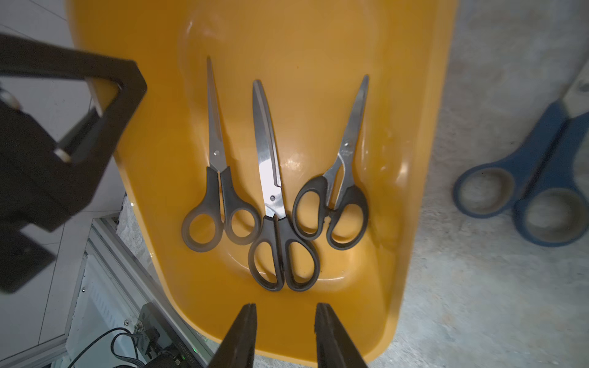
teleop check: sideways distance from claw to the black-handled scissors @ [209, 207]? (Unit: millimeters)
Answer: 70 mm left
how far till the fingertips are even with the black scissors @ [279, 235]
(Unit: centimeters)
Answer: 8.4 cm
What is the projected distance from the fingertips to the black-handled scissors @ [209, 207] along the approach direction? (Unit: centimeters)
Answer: 9.2 cm
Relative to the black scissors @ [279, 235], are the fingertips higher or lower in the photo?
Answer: Lower
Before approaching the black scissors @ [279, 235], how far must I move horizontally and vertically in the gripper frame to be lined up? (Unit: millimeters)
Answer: 9 mm left, 27 mm down
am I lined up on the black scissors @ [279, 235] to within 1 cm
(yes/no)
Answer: No
